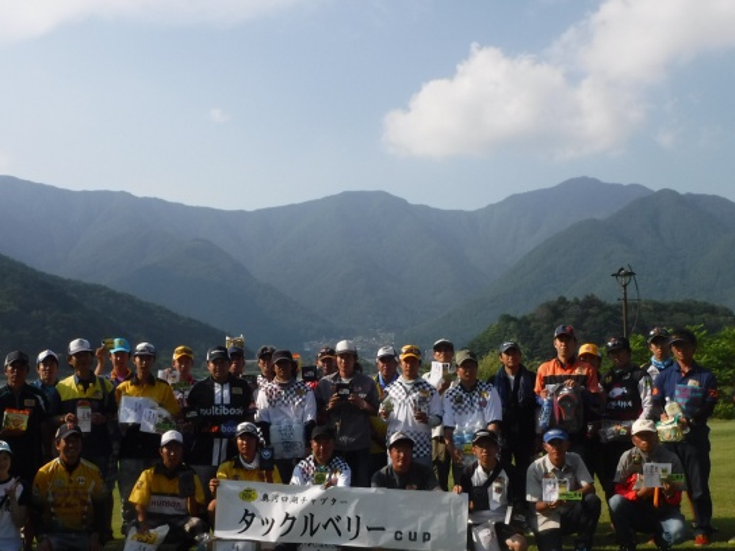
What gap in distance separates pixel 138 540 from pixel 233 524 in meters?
0.91

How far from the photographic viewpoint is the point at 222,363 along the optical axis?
842 centimetres

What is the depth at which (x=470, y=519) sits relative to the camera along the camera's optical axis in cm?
764

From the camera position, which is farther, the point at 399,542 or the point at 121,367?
the point at 121,367

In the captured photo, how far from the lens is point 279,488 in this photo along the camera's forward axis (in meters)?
7.78

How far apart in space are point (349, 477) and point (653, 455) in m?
2.90

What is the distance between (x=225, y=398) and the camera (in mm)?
8491

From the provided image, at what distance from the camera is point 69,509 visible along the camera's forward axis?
7.38m

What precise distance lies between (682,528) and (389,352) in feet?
11.3

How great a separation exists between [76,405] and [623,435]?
5530 mm

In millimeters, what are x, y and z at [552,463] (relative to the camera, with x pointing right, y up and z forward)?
(1750, -1784, 7744)

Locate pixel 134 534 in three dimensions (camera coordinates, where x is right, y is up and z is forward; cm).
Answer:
(-211, -235, 726)

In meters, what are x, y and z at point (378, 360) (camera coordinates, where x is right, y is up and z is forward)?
(0.12, -0.98, 9.31)

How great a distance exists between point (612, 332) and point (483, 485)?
55934 millimetres

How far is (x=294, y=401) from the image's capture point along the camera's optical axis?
333 inches

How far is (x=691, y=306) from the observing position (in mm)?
75326

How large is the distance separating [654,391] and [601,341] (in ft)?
177

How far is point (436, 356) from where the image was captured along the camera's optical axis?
866 cm

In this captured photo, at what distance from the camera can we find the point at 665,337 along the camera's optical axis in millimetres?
8760

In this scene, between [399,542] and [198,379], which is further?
[198,379]
